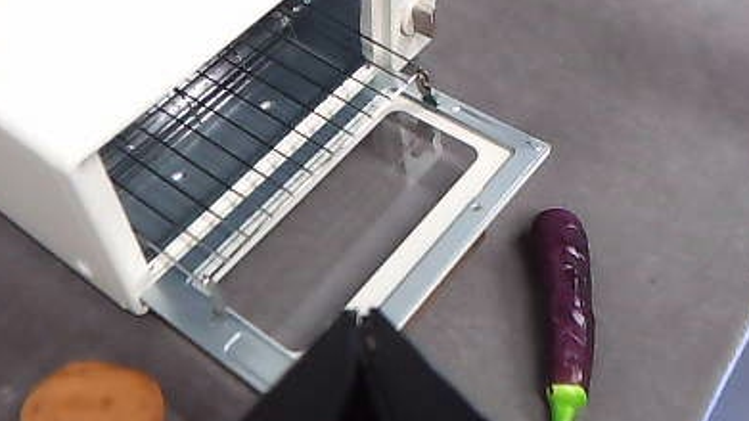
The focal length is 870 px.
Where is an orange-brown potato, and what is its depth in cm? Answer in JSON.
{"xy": [92, 414], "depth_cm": 55.2}
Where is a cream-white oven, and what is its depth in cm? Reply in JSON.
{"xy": [146, 8], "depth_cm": 55.2}
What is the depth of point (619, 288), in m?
0.652
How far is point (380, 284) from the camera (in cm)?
61.1
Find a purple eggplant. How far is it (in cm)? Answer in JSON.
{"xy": [562, 312], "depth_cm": 60.5}
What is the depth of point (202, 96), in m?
0.721
